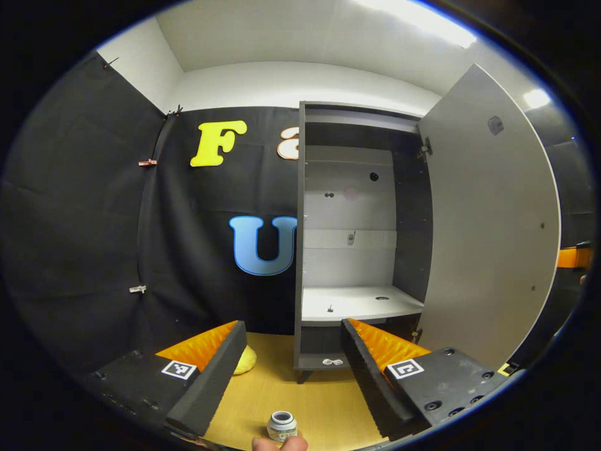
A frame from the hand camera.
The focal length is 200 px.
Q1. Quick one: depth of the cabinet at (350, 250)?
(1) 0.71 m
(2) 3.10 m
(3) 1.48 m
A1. 1

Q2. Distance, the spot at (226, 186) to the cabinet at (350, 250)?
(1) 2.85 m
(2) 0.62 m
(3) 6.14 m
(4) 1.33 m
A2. 2

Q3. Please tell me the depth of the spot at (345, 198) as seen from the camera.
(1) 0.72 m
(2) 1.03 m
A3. 1

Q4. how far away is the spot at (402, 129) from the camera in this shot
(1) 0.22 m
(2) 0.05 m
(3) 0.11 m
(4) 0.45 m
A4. 4

